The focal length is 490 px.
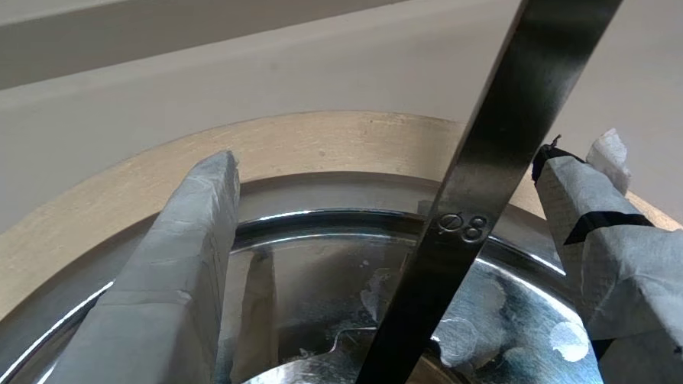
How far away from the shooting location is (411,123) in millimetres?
163

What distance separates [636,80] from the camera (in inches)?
6.81

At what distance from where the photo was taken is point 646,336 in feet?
0.244

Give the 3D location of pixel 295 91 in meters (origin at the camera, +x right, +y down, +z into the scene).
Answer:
(-0.017, -0.036, 0.176)

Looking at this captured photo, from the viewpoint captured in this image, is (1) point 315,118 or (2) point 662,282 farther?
(1) point 315,118

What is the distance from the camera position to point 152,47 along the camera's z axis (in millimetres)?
178

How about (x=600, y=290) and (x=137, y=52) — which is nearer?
(x=600, y=290)

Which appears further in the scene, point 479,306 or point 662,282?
point 479,306

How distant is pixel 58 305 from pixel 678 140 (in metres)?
0.204

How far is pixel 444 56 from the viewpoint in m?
0.181

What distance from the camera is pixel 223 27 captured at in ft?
0.588

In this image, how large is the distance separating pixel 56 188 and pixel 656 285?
170 mm

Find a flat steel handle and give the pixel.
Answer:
(523, 99)

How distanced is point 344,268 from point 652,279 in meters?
0.088

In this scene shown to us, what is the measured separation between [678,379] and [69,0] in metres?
0.184

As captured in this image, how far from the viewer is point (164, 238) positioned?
0.091 m

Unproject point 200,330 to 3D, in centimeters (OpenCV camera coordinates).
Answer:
(-2.4, 2.3, 8.3)

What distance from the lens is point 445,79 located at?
0.178m
